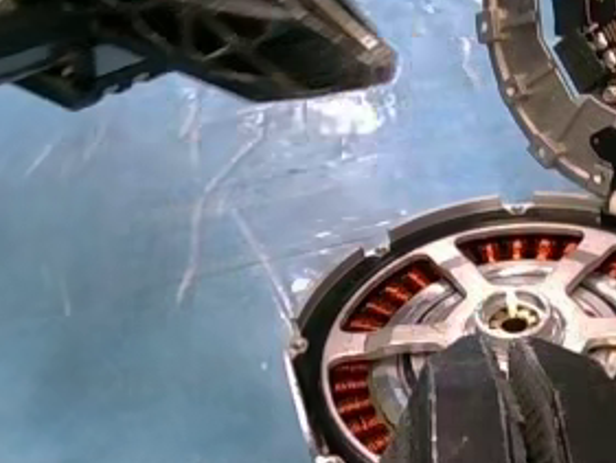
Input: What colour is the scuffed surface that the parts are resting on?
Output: The surface is blue.
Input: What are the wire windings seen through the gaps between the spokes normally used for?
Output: They carry electric current to make a magnetic field, as in a motor.
Input: I'd like to know which is nearer the camera: the spot at pixel (x=150, y=161) or the spot at pixel (x=279, y=211). Answer in a sentence.
Output: Comparing how far the spot at pixel (x=150, y=161) and the spot at pixel (x=279, y=211) are from the camera, the nearer is the spot at pixel (x=279, y=211).
Input: I'd like the distance from the camera to the spoked rotor at (x=505, y=284). Answer in a sentence.
Output: The distance between the lens and the spoked rotor at (x=505, y=284) is 17.2 cm.
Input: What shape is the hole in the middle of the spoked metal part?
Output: Round
Input: what depth is the spot at pixel (x=161, y=238) at
Answer in a sentence.
Output: The z-distance from the camera to the spot at pixel (x=161, y=238) is 29.2 cm.
